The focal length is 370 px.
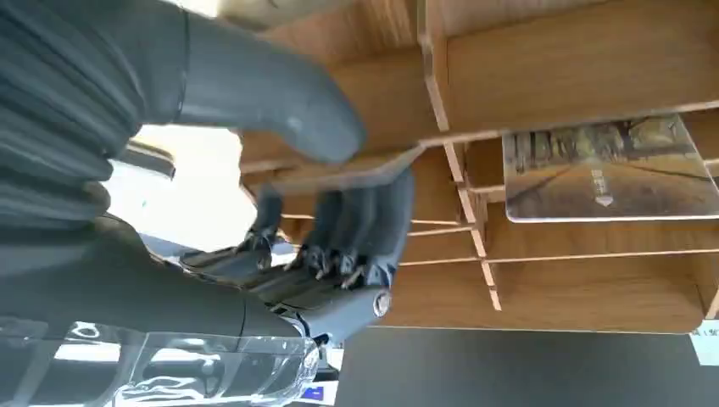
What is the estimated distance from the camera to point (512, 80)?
13.7cm

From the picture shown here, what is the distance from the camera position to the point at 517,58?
140 millimetres

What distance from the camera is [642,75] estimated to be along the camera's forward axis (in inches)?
4.63

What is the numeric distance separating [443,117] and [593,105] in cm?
4.8

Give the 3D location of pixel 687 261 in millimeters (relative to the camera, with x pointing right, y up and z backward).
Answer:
(176, -30, -196)

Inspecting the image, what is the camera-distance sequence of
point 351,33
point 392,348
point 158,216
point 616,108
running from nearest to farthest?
point 616,108 < point 351,33 < point 392,348 < point 158,216

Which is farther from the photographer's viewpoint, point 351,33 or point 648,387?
point 648,387

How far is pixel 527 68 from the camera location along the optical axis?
0.137 metres

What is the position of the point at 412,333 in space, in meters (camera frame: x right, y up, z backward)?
(0.045, -0.109, -0.314)

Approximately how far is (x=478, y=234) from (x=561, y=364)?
15.5cm

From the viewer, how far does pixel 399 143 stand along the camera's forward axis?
0.470 feet

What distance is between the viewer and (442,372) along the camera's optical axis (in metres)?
0.288

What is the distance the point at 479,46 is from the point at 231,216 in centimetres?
39.8

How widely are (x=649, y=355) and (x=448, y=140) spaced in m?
0.225

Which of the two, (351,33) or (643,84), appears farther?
(351,33)

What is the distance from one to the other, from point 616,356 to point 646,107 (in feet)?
0.681

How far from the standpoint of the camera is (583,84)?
0.125 metres

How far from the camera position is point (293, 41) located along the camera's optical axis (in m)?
0.171

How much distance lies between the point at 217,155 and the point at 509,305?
0.257 m

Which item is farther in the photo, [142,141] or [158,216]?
[158,216]

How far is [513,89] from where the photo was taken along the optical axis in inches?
5.32

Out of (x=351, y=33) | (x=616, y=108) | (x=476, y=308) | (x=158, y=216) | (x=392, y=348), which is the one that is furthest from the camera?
(x=158, y=216)

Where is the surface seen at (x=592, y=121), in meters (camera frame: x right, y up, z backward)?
(0.076, 0.028, -0.118)
